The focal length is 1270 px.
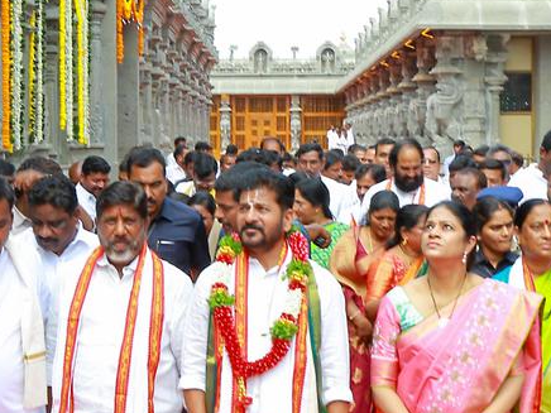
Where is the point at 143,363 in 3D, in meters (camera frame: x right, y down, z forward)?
(-0.54, 0.64, 5.16)

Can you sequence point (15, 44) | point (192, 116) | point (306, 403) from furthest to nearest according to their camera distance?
point (192, 116) → point (15, 44) → point (306, 403)

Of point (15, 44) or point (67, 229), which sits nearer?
point (67, 229)

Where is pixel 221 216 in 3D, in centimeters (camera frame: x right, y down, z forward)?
(-26, 5, 609)

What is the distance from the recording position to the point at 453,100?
88.0 feet

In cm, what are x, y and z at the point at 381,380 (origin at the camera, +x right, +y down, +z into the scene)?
(43, 72, 532)

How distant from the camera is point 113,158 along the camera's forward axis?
2039 cm

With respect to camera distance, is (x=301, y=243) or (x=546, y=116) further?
(x=546, y=116)

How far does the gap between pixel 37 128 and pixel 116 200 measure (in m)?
9.91

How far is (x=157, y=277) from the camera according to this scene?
17.3ft

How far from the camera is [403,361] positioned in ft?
17.5

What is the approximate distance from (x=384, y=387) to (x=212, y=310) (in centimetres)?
80

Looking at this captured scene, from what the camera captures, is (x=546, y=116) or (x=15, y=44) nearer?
(x=15, y=44)

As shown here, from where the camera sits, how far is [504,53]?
87.3ft

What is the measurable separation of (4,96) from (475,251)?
770cm

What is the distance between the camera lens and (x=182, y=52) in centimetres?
3671

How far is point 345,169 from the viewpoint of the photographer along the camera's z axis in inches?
517

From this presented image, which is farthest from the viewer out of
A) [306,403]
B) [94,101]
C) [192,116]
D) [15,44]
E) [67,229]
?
[192,116]

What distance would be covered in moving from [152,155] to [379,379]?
8.89 ft

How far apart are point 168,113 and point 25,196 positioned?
24958 mm

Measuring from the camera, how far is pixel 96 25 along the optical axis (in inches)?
769

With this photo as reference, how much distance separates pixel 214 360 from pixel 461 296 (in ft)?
3.53

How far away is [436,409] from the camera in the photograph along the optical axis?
203 inches
